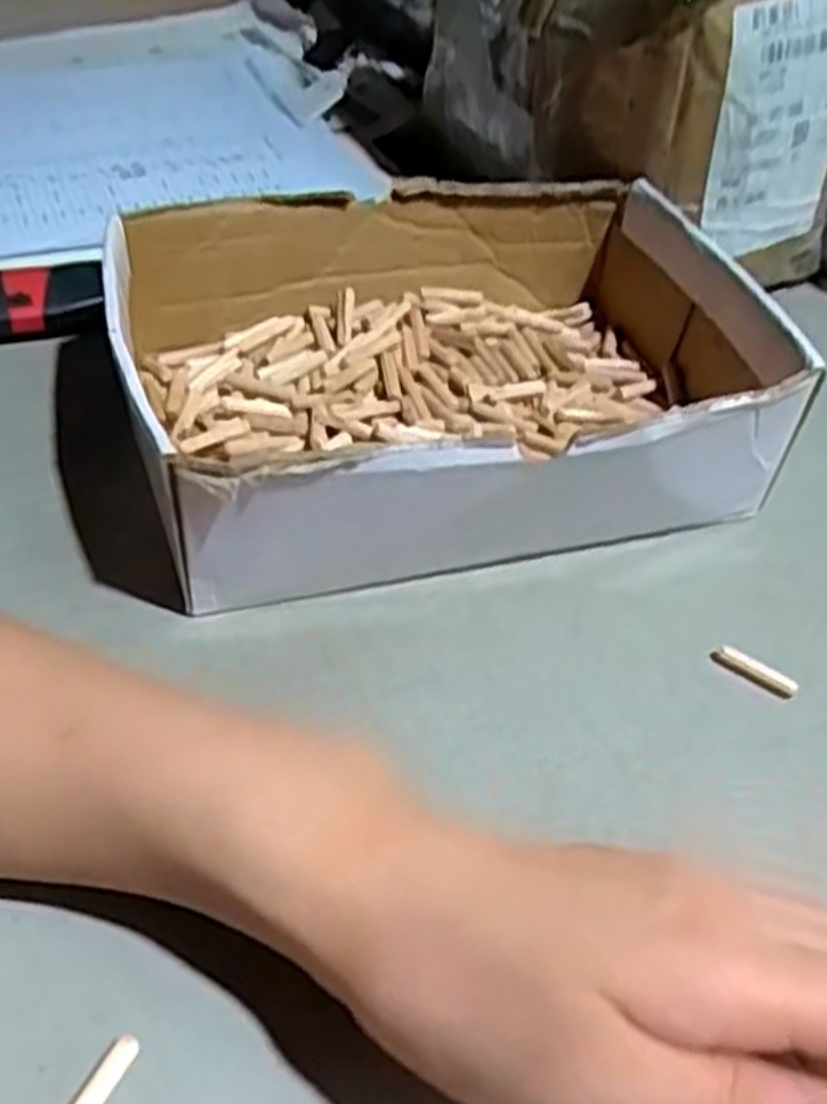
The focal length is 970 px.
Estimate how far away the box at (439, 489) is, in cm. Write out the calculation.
Edges: (146, 472), (821, 355)
Real size: about 26.6 cm
Size in the image = sqrt((821 - 146)^2 + (472 - 355)^2) = 685 px
Depth = focal length * real size / size in the image = 970 * 26.6 / 685 = 37.7 cm
